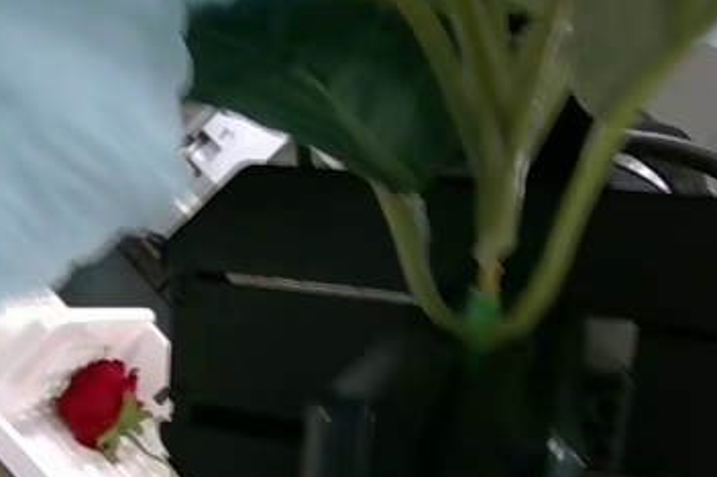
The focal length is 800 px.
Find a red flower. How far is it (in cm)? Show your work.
Location: (94, 400)
Edge pixels: (69, 430), (125, 368)
Size in the image = √((125 − 69)² + (430 − 368)²) = 84 px
Actual size ≈ 7.9 cm
Depth = focal length × actual size ÷ size in the image = 800 × 7.9 ÷ 84 = 75.2 cm
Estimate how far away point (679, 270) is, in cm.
10.1
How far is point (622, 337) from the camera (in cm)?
10.3
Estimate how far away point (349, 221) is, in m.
0.121
